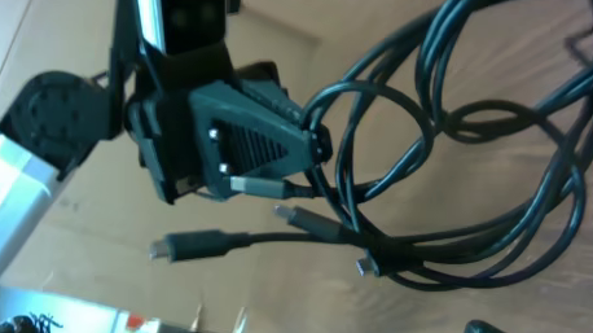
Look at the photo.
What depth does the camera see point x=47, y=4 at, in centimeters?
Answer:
91.0 centimeters.
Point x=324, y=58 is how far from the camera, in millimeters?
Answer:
1023 millimeters.
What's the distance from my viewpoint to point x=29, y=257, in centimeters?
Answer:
83.4 centimeters.
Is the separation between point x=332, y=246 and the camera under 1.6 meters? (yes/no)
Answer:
Yes.
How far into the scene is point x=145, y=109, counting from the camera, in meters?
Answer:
0.228 meters.
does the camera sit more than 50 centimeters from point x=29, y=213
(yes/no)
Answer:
No.
